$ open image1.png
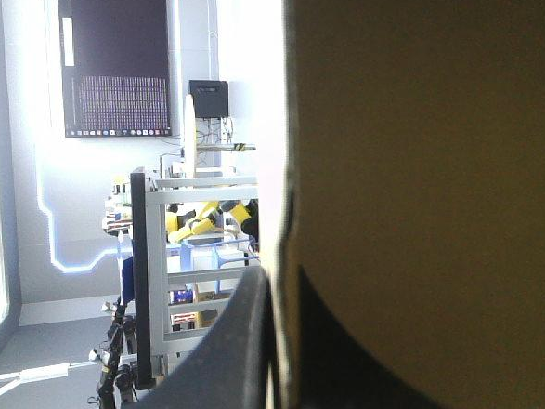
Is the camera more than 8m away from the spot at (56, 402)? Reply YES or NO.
NO
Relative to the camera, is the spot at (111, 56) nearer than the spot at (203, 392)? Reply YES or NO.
NO
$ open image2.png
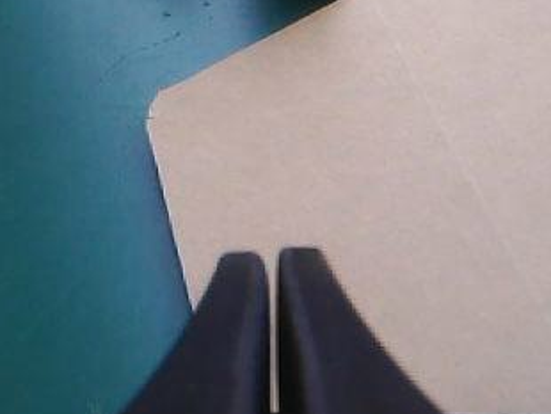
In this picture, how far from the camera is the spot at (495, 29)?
approx. 0.33m
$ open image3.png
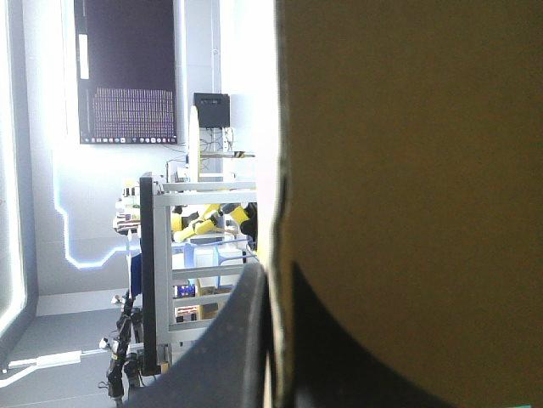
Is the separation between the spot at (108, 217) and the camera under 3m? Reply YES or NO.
NO
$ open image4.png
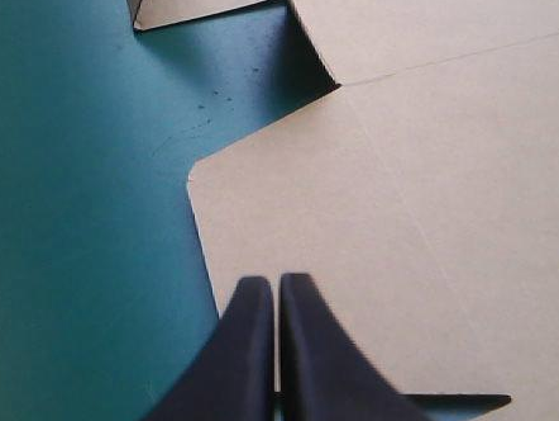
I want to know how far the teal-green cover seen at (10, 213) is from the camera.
approx. 0.31m
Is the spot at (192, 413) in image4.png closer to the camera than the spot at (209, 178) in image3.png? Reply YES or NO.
YES
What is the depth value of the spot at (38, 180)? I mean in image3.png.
approx. 5.93m
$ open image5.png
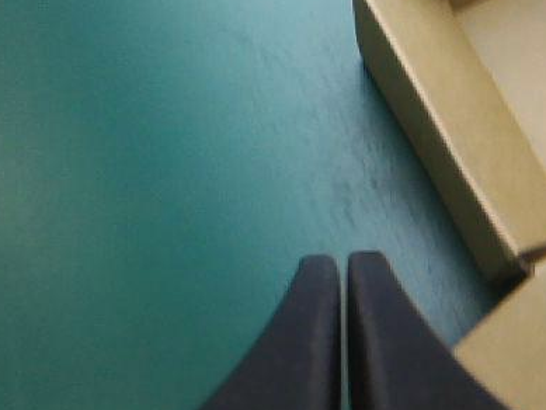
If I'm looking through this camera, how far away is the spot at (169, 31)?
approx. 0.45m
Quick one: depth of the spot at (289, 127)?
approx. 0.42m
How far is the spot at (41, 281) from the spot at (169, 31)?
approx. 0.17m
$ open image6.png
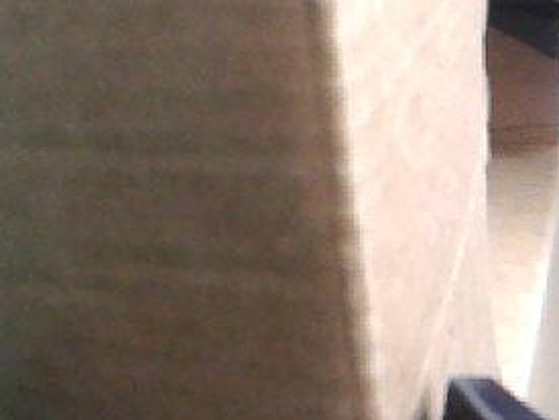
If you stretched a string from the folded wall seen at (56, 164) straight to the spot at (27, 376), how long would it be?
approx. 0.03m
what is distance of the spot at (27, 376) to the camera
approx. 0.12m
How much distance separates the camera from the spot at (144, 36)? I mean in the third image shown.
approx. 6.06m
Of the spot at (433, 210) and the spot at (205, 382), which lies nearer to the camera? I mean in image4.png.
the spot at (205, 382)
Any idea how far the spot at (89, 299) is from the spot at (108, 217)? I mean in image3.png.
approx. 1.21m
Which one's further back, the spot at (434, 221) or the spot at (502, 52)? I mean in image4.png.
the spot at (502, 52)
